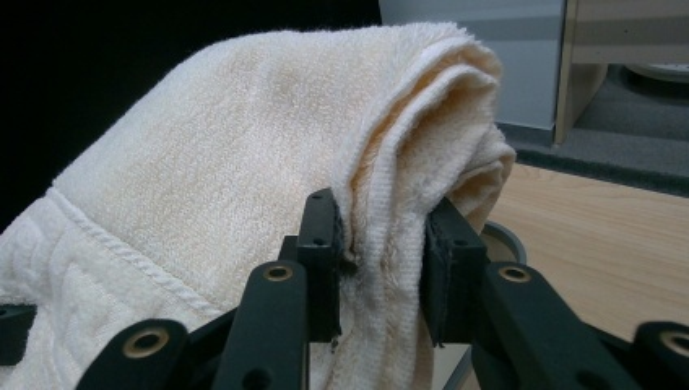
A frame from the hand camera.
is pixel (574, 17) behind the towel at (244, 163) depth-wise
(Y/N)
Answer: Y
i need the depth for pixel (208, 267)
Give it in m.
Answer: 0.087 m
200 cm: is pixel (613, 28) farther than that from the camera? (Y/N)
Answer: N
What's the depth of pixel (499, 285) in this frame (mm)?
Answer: 64 mm
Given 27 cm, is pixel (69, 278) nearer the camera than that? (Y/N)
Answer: Y
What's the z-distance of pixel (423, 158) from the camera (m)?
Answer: 0.082 m
